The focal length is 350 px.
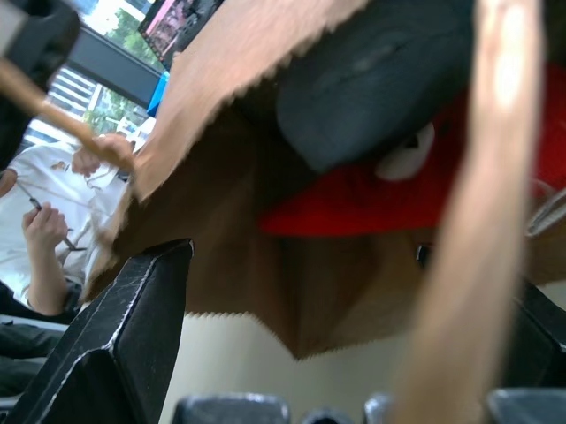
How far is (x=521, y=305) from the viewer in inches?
2.71

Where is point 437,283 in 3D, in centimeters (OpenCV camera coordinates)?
(3.2, 1.4, 7.1)

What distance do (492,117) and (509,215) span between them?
23 millimetres

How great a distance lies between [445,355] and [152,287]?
58mm

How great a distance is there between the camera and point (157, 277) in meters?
0.074

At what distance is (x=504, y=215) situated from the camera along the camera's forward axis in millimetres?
70

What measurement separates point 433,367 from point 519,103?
5.9cm

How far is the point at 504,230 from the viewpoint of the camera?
6.9cm

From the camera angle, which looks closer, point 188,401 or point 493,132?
point 188,401

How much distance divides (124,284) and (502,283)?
0.247 feet

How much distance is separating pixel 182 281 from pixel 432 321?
59 mm

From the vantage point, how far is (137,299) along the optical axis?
0.065 meters

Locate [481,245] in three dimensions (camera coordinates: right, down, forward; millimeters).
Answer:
(41, 6, 69)

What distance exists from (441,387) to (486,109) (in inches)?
2.40

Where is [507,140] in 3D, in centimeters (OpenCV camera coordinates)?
(4.9, -1.6, 7.4)

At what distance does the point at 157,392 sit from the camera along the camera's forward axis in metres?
0.070

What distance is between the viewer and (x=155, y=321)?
0.229 ft

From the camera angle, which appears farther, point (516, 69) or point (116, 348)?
point (516, 69)

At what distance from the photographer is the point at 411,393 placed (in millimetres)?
62

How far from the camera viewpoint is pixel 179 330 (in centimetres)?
8.5
